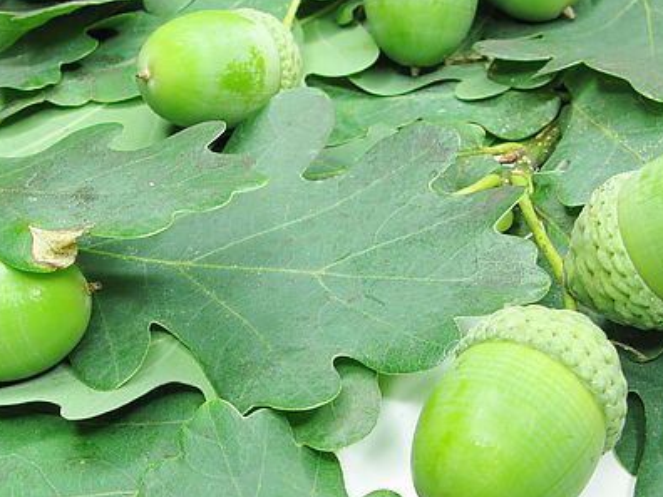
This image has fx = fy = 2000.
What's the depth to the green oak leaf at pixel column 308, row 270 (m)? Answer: Somewhere near 0.218 meters.
